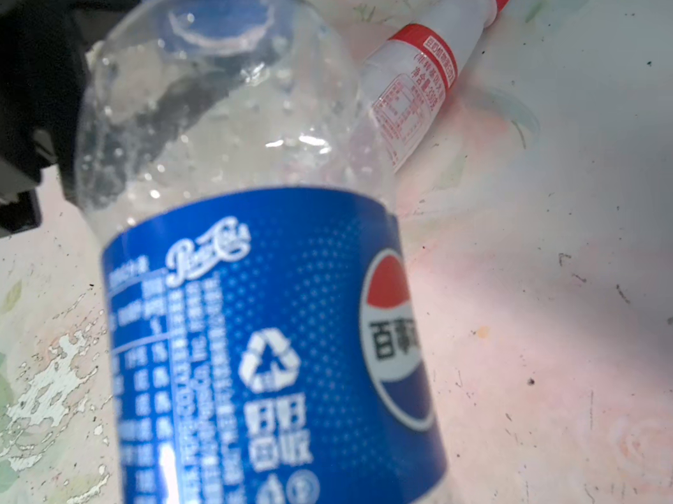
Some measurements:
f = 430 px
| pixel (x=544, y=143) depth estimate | 10 inches |
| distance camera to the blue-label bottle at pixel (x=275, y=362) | 2 inches |
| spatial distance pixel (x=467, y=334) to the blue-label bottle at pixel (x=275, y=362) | 8 inches |
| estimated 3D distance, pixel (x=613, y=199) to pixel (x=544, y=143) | 2 inches |
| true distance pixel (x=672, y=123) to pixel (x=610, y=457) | 6 inches |
